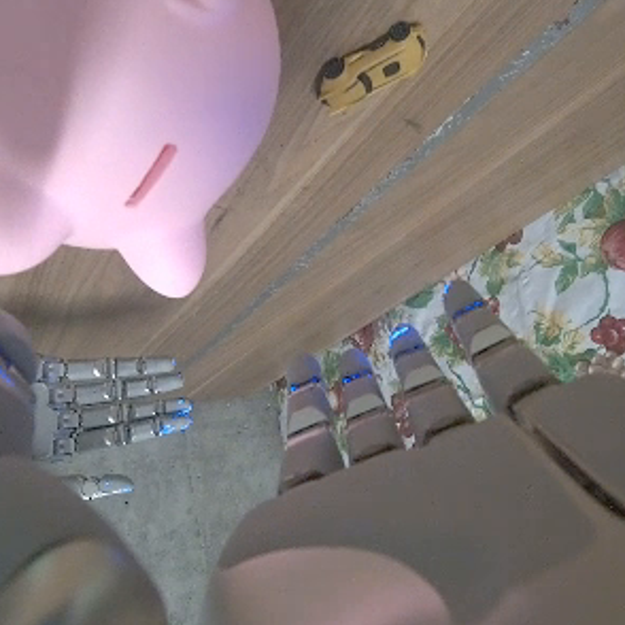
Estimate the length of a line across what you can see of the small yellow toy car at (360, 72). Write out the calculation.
Real size ~ 7.0 cm
Edge pixels: (318, 94), (423, 40)
Size in pixels = sqrt((423 - 318)**2 + (94 - 40)**2) = 118 px
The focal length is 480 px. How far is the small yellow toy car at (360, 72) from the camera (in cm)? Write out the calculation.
Distance = focal length * real size / size in pixels = 480 * 7.0 / 118 = 28.5 cm
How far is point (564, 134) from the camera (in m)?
0.439
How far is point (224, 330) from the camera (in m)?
0.653
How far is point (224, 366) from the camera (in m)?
0.797
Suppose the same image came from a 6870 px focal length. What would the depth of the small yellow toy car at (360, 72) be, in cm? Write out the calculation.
Distance = focal length * real size / size in pixels = 6870 * 7.0 / 118 = 407.5 cm
